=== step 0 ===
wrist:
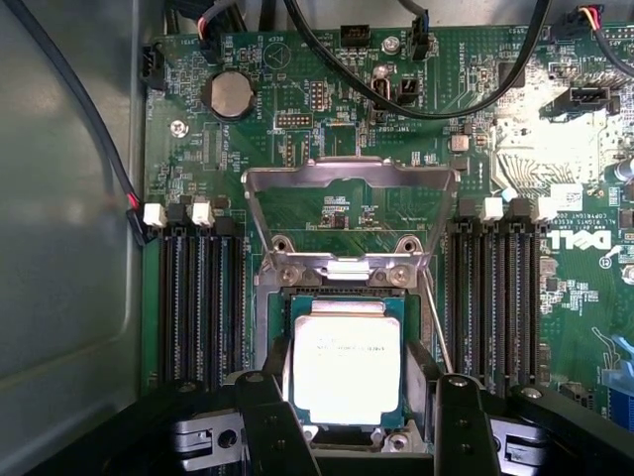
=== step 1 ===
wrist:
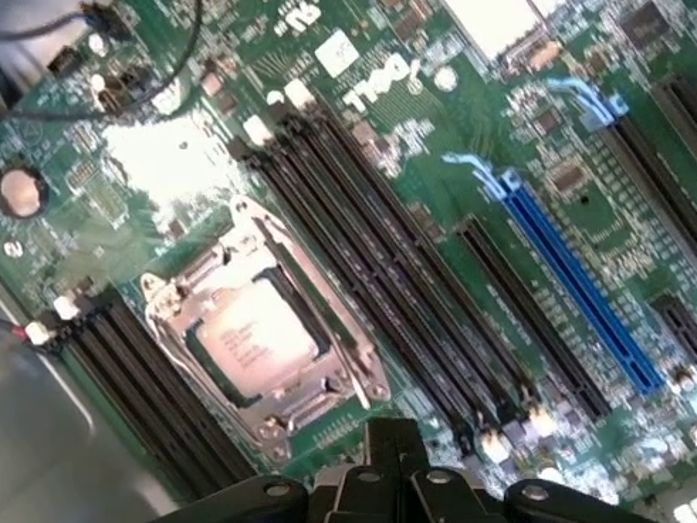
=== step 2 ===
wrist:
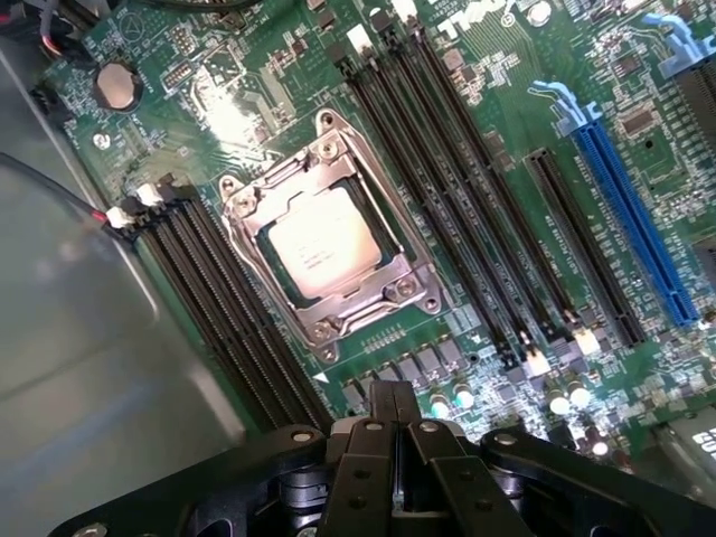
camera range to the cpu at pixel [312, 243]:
20 cm
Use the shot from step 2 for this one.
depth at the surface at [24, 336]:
16 cm
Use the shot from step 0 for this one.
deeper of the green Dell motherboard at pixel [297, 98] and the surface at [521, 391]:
The green Dell motherboard at pixel [297, 98]
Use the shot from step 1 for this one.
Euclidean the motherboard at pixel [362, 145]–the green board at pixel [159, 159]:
9 cm
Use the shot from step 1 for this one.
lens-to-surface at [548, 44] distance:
20 cm
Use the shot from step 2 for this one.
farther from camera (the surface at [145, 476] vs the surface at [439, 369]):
The surface at [439, 369]
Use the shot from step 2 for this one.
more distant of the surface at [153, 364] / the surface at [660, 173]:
The surface at [153, 364]
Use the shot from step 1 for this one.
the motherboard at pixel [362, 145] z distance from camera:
21 cm
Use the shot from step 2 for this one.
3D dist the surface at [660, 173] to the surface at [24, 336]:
25 cm
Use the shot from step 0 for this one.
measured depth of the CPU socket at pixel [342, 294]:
16 cm
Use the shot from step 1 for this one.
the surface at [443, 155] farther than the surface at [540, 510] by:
11 cm
